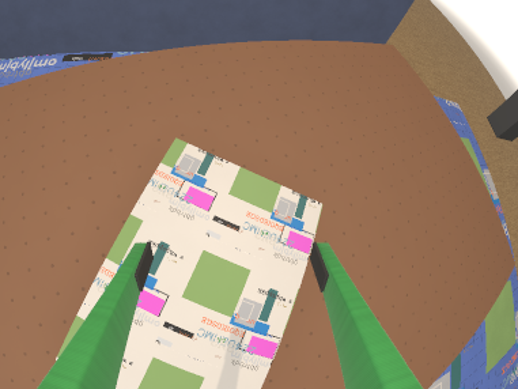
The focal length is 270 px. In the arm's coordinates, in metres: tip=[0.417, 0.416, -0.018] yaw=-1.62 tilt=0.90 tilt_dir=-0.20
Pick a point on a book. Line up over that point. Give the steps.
Book: pixel (208, 287)
Where the gripper would land if it went straight down: (209, 270)
Offset right in the image ~ 0.000 m
Offset up in the image ~ -0.011 m
Image right, in the arm's axes = (cos(yaw), sin(yaw)) = (cos(-1.62), sin(-1.62)) = (-0.049, -0.999)
Image up, in the arm's axes = (-sin(yaw), cos(yaw)) = (0.999, -0.049)
Move = offset right * image right + offset up * image up = 0.000 * (-0.049, -0.999) + (-0.011) * (0.999, -0.049) = (-0.011, 0.001) m
New position = tip + move = (0.417, 0.416) + (-0.011, 0.001) = (0.406, 0.417) m
Length of the move = sqrt((-0.011)**2 + 0.001**2) = 0.011 m
Already lined up (within 0.02 m)? 0.011 < 0.02, so yes
